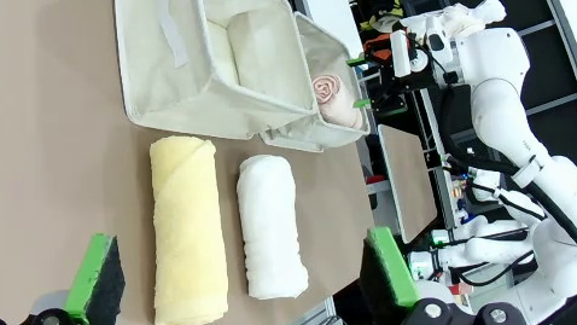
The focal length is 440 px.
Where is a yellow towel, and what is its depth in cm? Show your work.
Position in the image: (181, 228)
Edges: (154, 235), (220, 233)
Apparent size = √((220 - 154)² + (235 - 233)²) = 66 px
Actual size ≈ 7.3 cm
Depth = focal length × actual size / apparent size = 440 × 7.3 / 66 = 48.7 cm
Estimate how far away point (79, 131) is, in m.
0.442
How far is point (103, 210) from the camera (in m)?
0.438
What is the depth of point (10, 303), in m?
0.315
